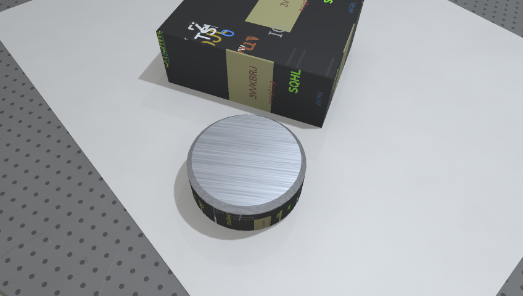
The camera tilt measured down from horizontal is 54°.
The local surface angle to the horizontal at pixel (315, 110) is 90°.
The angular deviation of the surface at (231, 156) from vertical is 90°.
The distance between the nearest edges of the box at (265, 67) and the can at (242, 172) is 3.1 centimetres.
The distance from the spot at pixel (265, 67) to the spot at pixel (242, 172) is 9.0 centimetres.
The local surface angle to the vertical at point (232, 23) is 90°.
